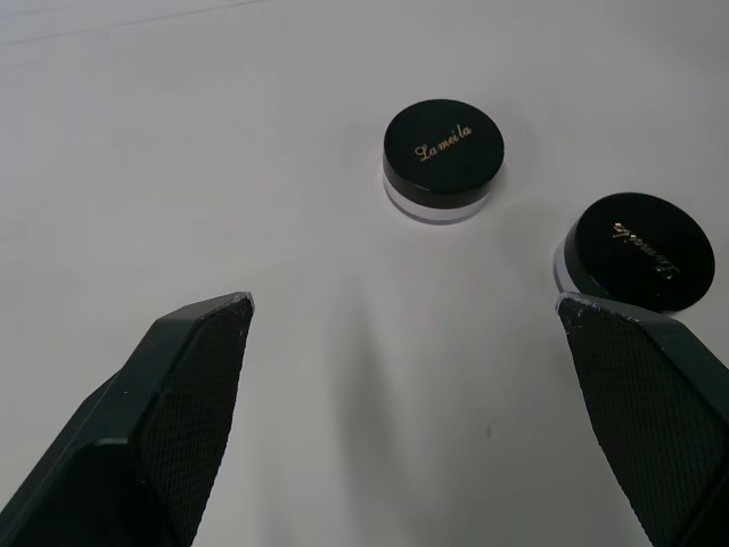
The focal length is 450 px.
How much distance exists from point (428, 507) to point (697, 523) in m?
0.100

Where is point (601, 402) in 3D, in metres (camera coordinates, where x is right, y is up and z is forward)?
(0.045, -0.025, 0.084)

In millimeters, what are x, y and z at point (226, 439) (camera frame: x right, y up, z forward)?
(-25, -32, 82)

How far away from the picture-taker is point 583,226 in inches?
6.53

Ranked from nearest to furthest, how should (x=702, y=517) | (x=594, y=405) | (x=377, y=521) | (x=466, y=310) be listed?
1. (x=702, y=517)
2. (x=594, y=405)
3. (x=377, y=521)
4. (x=466, y=310)

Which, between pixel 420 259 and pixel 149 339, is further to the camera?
pixel 420 259

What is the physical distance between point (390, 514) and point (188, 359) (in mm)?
112

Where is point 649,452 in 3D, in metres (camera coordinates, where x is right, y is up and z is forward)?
(0.045, -0.029, 0.070)

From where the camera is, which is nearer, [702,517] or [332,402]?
[702,517]

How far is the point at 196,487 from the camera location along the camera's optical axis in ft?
0.227

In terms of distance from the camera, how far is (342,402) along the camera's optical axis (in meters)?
0.166

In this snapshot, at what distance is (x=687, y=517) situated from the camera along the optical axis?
2.46 inches

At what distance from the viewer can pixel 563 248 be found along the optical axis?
179mm

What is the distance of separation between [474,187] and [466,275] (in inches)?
1.41

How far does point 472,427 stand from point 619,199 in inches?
4.02

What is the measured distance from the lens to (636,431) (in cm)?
7.4

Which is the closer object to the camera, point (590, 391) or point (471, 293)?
point (590, 391)

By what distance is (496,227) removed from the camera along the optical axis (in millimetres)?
194

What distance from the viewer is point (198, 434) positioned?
0.070 metres

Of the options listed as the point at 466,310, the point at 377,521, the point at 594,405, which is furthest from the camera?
the point at 466,310

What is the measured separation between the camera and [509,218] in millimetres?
195

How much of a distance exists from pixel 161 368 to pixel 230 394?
2.4cm

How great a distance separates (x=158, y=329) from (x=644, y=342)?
7.8 cm
